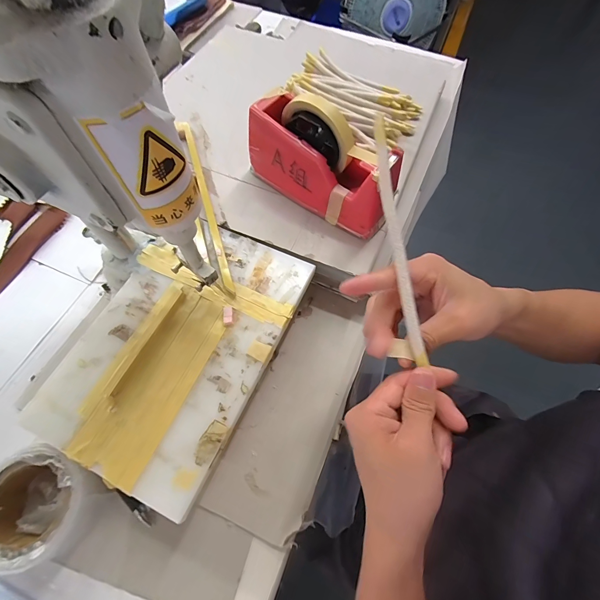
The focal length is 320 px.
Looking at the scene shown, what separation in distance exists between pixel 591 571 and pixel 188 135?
1.976 ft

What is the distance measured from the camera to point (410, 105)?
49.9 centimetres

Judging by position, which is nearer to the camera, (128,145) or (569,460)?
(128,145)

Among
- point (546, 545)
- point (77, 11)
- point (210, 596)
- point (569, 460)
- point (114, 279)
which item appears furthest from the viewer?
point (114, 279)

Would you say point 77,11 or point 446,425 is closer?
point 77,11

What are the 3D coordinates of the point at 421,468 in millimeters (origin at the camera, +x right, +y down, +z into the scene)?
(82, 113, 212)

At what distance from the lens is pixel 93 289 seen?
0.445 meters

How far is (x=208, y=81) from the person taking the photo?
1.800 ft

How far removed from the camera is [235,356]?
0.348 metres

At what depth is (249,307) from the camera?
14.70 inches

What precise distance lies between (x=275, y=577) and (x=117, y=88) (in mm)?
419

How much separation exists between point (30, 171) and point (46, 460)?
0.286 metres

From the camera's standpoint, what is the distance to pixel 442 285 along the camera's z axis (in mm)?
264

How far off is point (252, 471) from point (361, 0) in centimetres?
164.5

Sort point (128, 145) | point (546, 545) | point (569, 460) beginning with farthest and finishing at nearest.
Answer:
point (569, 460) → point (546, 545) → point (128, 145)

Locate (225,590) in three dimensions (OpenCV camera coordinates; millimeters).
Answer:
(-72, 283, 308)

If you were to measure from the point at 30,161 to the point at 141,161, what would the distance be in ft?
0.188

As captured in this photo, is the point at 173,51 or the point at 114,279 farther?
the point at 114,279

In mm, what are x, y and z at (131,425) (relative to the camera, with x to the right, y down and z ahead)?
(-167, 124, 313)

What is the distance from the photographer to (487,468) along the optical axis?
1.027 feet

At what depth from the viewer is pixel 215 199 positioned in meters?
0.438

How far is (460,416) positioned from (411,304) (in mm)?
91

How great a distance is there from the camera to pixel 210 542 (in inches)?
12.73
